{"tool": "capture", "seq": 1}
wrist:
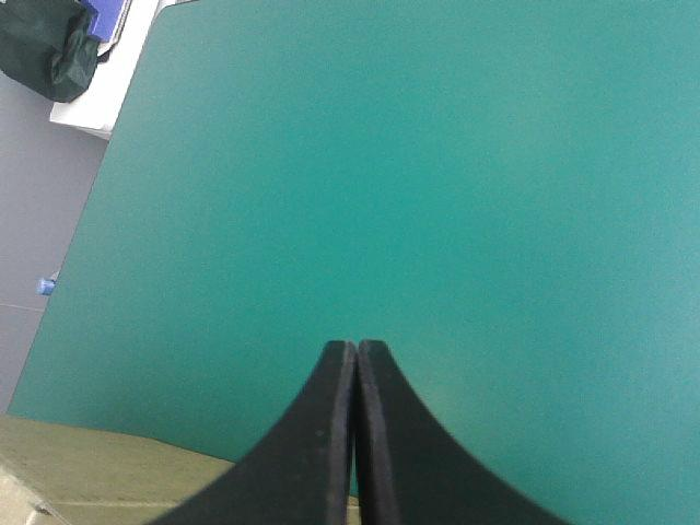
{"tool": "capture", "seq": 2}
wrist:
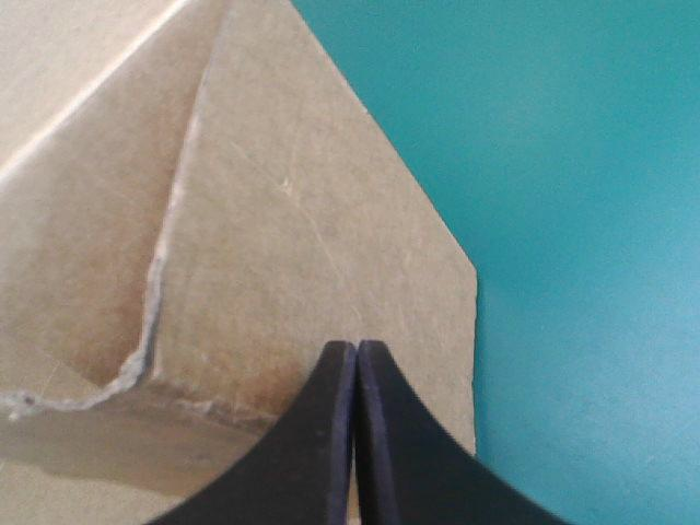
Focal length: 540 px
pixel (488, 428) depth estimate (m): 0.233
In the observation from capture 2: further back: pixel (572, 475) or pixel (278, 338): pixel (572, 475)
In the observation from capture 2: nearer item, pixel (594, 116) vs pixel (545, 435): pixel (545, 435)
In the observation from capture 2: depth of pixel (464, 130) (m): 0.293
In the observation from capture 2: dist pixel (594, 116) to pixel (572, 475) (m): 0.161
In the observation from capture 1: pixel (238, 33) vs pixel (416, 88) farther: pixel (238, 33)
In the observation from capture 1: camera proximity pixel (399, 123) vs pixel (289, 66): pixel (399, 123)
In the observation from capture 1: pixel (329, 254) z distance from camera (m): 0.383
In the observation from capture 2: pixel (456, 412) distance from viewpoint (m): 0.215
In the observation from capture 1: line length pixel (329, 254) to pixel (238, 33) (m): 0.287
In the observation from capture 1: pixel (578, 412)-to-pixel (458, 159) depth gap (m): 0.080
